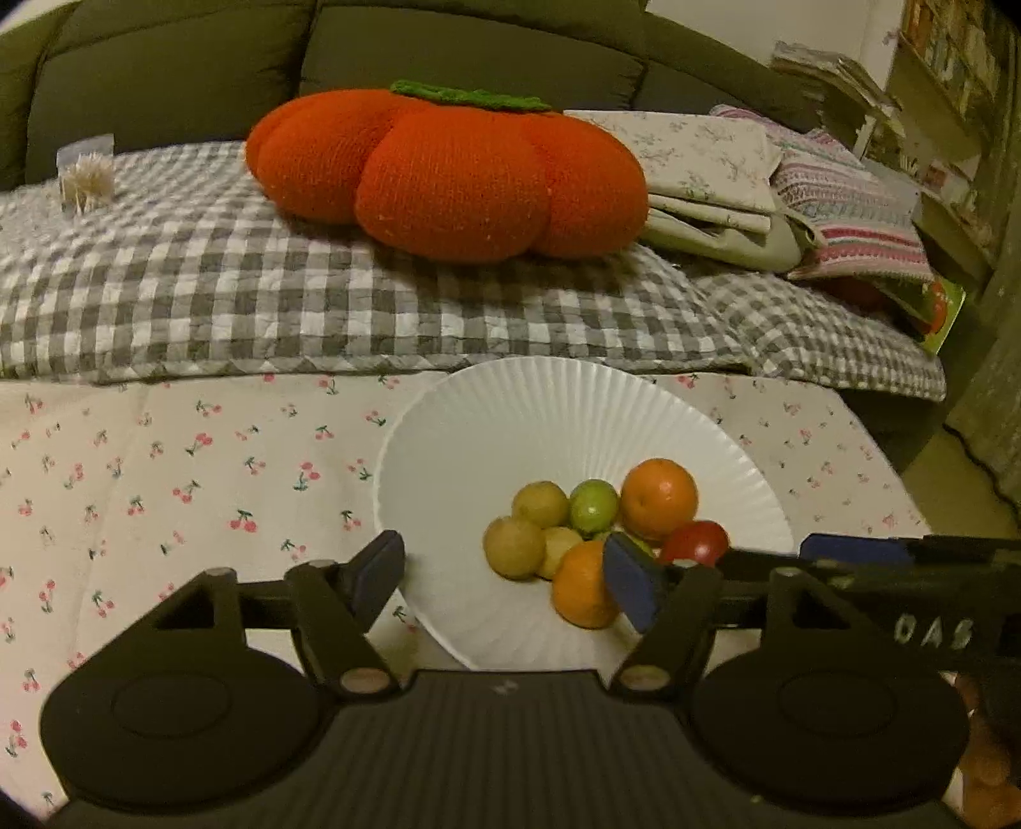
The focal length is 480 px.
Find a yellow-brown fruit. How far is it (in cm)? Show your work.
Position in the image: (514, 546)
Edge pixels: (481, 541), (544, 556)
Span in the image = √((544 - 481)² + (556 - 541)²) = 65 px
Real span ≈ 2.8 cm
Distance from the camera = focal length × real span / span in the image = 480 × 2.8 / 65 = 20.7 cm
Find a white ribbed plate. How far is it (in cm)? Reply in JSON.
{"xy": [562, 415], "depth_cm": 28.4}
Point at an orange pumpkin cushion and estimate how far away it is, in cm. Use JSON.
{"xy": [446, 171], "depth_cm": 26.8}
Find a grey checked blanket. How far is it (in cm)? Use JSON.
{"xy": [254, 287], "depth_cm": 27.8}
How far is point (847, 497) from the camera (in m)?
0.32
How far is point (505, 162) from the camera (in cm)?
28.3
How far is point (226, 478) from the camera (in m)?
0.23
